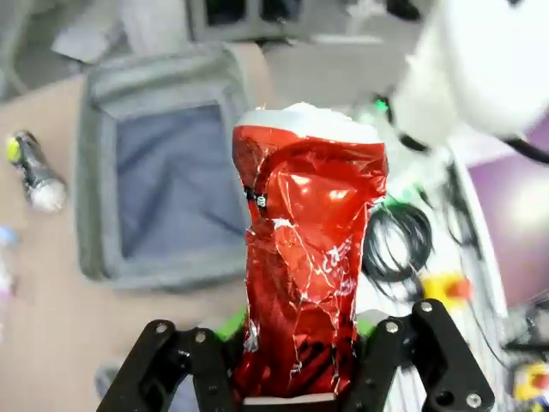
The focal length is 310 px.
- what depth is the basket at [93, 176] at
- 36.4 centimetres
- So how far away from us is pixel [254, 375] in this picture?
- 10.2 centimetres
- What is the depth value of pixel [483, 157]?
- 56.9 centimetres
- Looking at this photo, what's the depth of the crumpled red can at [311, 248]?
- 9.6 centimetres
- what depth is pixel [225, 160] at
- 41.3 centimetres
